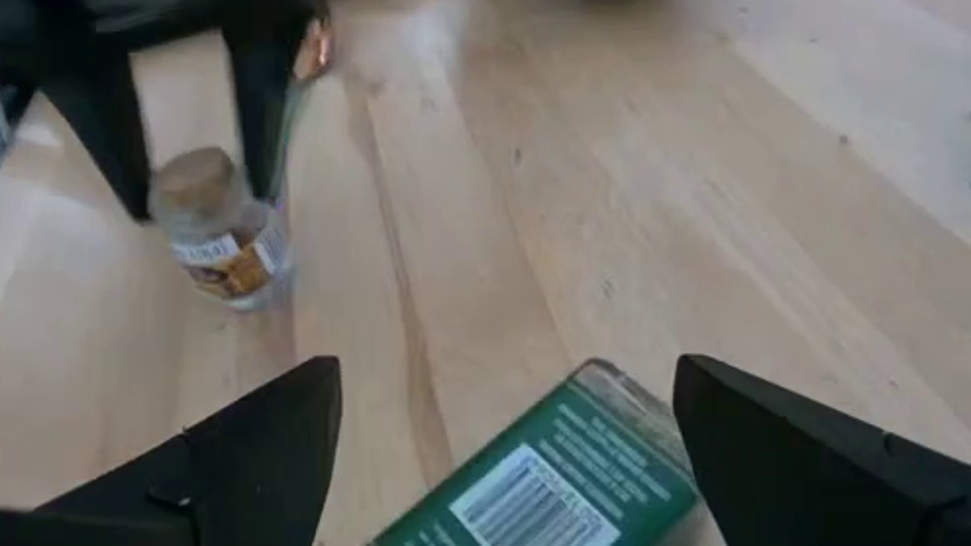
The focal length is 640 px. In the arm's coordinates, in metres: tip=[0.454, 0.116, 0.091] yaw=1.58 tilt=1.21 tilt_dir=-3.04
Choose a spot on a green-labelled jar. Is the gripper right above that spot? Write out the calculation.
Green-labelled jar: at (540, 491)
Where the gripper would land: (538, 496)
Gap right in the picture ≈ 0.000 m
Gap up in the picture ≈ 0.001 m
Picture right, in the arm's axes = (cos(yaw), sin(yaw)) = (cos(1.58), sin(1.58)) = (-0.009, 1.000)
Picture up, in the arm's axes = (-sin(yaw), cos(yaw)) = (-1.000, -0.009)
Move = gap right × picture right + gap up × picture up = 0.000 × (-0.009, 1.000) + 0.001 × (-1.000, -0.009) = (-0.001, 0.000) m
Target = tip + move = (0.454, 0.116) + (-0.001, 0.000) = (0.453, 0.116) m
Length of the move = √((-0.001)² + 0.000²) = 0.001 m
Lined up (within 0.02 m)? 0.001 < 0.02, so yes
